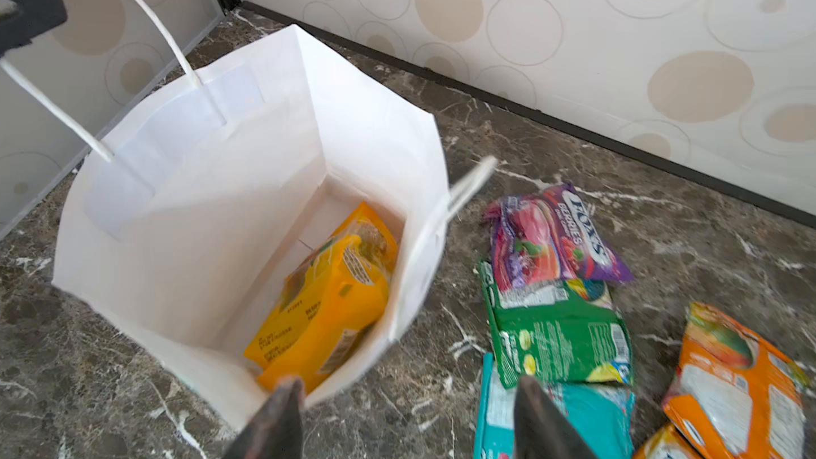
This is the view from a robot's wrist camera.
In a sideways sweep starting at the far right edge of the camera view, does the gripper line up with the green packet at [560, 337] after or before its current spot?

Before

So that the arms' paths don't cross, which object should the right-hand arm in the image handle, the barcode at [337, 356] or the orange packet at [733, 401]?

The orange packet

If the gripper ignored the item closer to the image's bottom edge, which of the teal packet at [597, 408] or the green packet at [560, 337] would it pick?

The green packet

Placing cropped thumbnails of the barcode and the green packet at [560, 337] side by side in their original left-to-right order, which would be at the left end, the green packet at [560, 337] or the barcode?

The barcode

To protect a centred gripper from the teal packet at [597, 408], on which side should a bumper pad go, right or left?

Right

